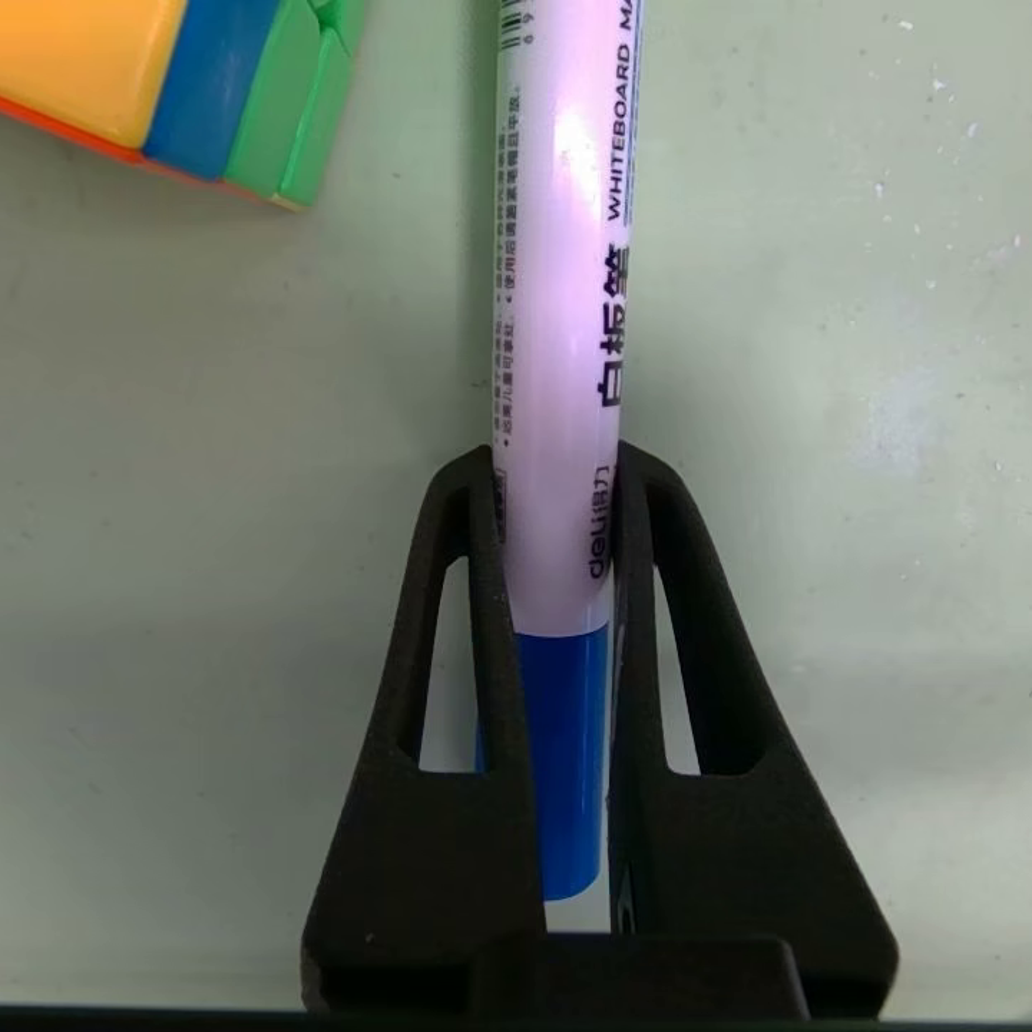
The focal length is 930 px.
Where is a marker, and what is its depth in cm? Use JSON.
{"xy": [561, 359], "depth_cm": 10.3}
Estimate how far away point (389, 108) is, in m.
0.115
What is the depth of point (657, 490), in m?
0.108
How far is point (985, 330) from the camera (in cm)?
12.2
